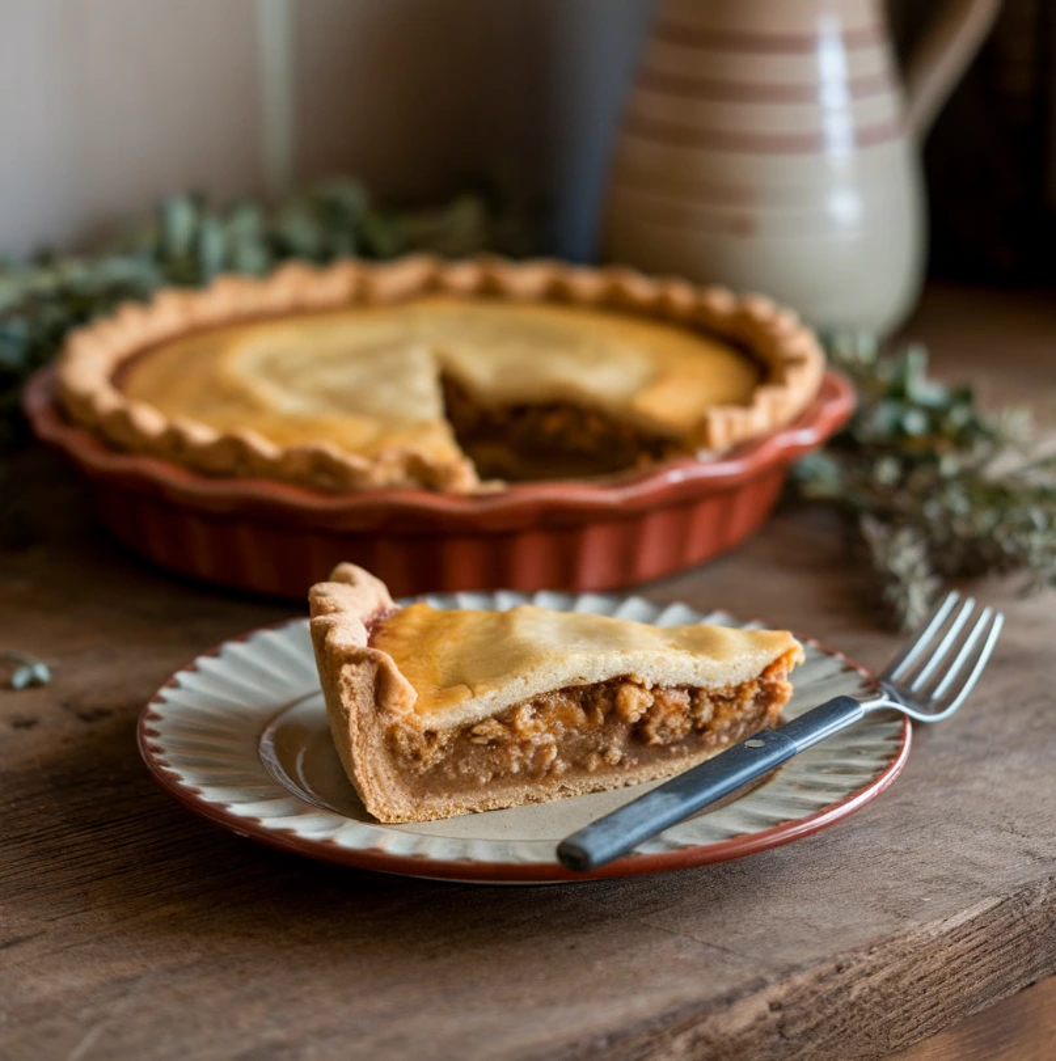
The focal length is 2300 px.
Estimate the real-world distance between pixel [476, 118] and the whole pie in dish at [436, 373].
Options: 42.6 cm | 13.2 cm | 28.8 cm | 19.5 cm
28.8 cm
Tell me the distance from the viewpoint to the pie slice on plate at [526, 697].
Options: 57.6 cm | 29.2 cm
57.6 cm
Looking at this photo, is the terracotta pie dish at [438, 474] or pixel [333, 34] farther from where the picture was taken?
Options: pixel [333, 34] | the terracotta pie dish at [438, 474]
pixel [333, 34]
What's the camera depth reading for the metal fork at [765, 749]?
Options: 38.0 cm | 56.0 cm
56.0 cm
